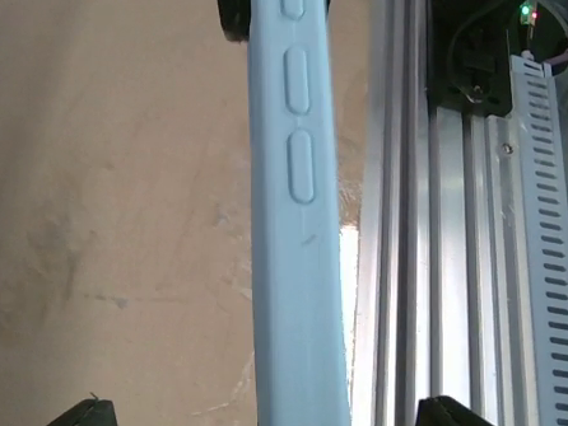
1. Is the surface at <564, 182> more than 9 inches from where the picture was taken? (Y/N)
Y
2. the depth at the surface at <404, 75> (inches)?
16.2
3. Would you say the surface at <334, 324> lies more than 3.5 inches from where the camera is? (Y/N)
N
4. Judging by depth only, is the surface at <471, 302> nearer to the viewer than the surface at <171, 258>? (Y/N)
N
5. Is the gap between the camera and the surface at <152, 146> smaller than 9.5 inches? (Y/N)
N
